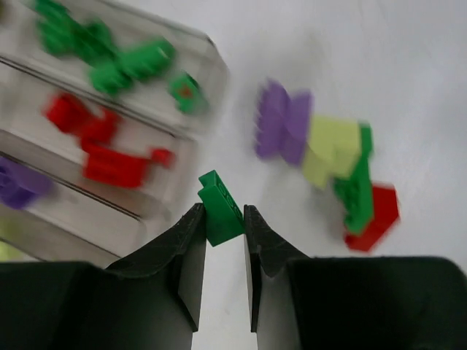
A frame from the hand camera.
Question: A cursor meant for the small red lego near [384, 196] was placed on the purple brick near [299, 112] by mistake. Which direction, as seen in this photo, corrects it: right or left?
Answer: right

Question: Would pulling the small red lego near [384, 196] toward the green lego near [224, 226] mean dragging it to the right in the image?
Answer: no

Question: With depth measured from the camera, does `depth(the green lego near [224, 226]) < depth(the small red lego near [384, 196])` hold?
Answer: yes

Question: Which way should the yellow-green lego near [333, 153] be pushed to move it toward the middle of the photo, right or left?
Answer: left

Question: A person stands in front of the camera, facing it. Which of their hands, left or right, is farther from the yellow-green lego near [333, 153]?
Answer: right

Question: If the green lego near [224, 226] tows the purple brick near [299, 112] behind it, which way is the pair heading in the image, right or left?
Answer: left

